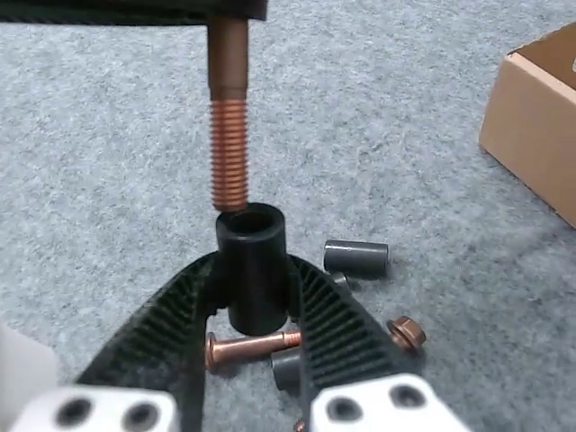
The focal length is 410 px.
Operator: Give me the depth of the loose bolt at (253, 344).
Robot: About 21.6 centimetres from the camera.
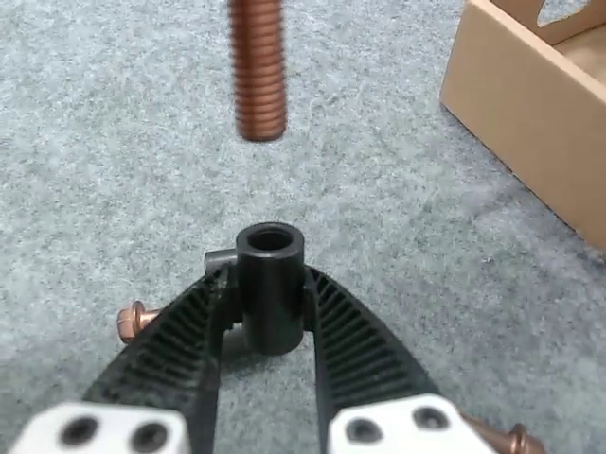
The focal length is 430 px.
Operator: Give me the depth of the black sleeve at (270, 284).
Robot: About 12.0 centimetres from the camera.
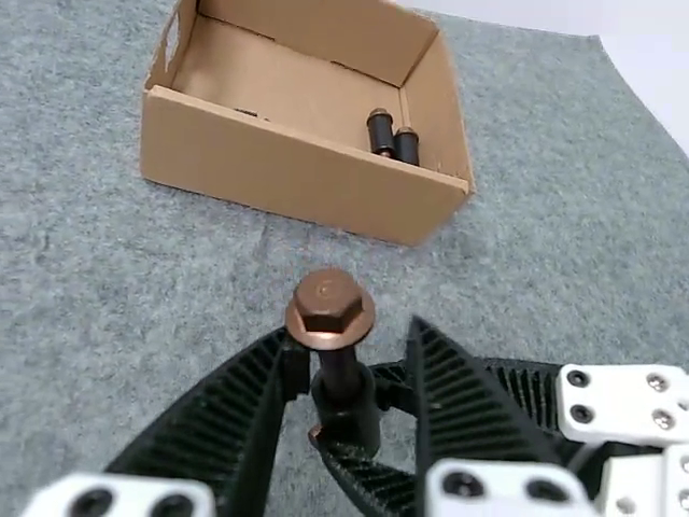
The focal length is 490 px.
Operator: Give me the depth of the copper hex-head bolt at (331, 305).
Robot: About 11.2 centimetres from the camera.
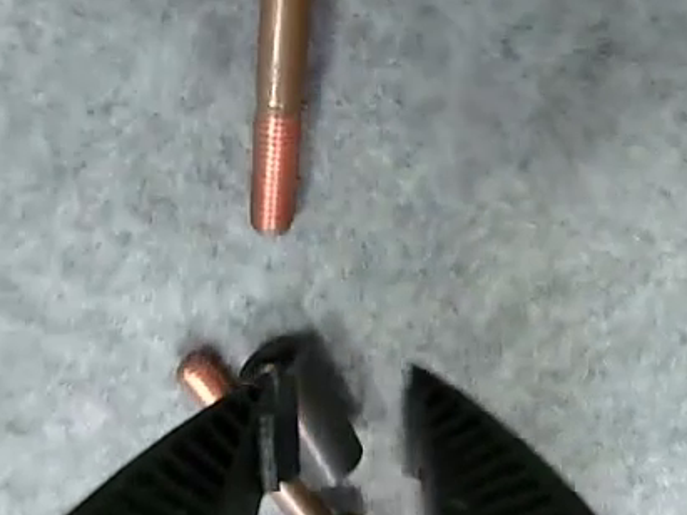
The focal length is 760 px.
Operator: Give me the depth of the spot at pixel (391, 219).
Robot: About 16.6 centimetres from the camera.
